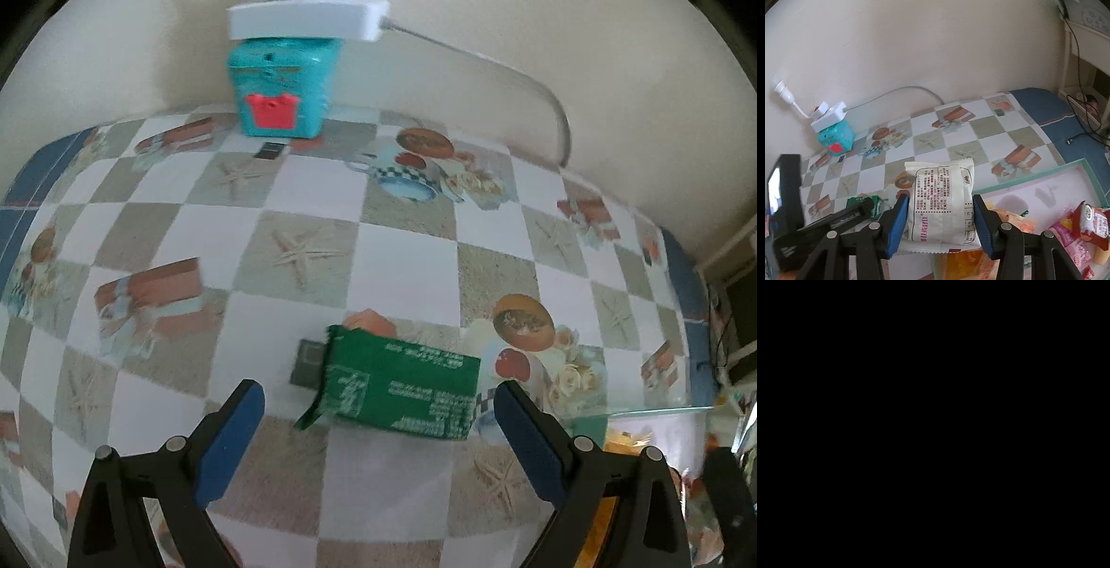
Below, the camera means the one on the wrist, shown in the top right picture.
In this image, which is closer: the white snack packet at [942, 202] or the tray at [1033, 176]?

the white snack packet

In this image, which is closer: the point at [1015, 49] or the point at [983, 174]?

the point at [983, 174]

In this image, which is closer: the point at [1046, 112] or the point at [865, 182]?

the point at [865, 182]

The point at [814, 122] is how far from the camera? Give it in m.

around 0.294m

